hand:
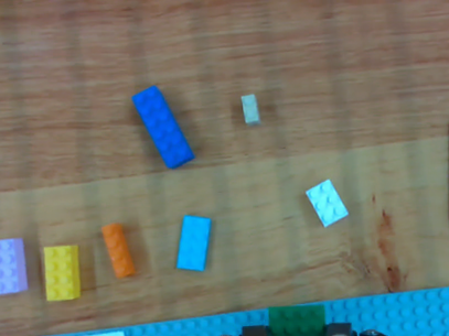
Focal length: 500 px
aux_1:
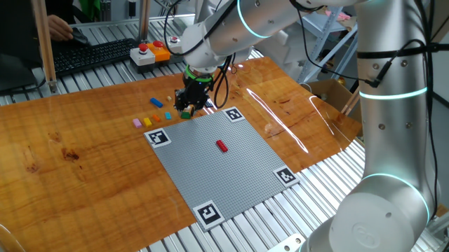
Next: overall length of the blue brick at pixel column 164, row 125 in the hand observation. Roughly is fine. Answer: About 5 cm.
